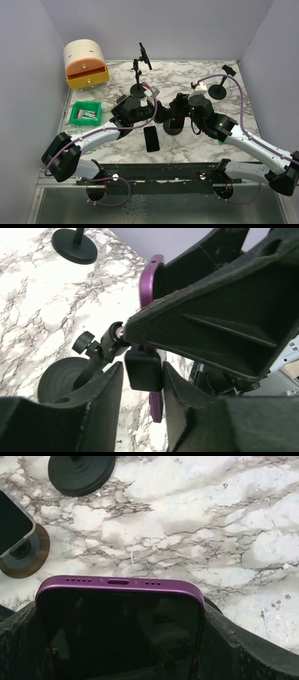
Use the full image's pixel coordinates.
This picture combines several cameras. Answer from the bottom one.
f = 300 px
### Need to know the nearer one: pixel (246, 502) or the phone at pixel (118, 649). Reply in plain English.
Pretty sure it's the phone at pixel (118, 649).

### Which sits closer to the camera, pixel (214, 604) or pixel (56, 653), in this frame? Reply in plain English.
Pixel (56, 653) is nearer the lens.

### Determine whether pixel (4, 663) is located at a distance greater than 7 cm from the camera. Return a boolean.
true

### So how far away from us is pixel (14, 468) in this picture, in centimetres? Reply in plain English.
51.2 cm.

### Judging from the image, how far is pixel (4, 663) from the phone at pixel (118, 649), in centimetres? Reply in plain English.
Around 5.3 cm, point to point.

### How far into the scene is pixel (167, 571), counting from the camera, in centimetres? Reply in plain English.
Around 39.7 cm.

### depth from camera for pixel (290, 515)
Report lengths in centimetres. Reply in plain English.
Maybe 38.2 cm.

### distance from pixel (214, 604) to pixel (167, 571), in centimetres? Reply in plain English.
Just about 7.4 cm.

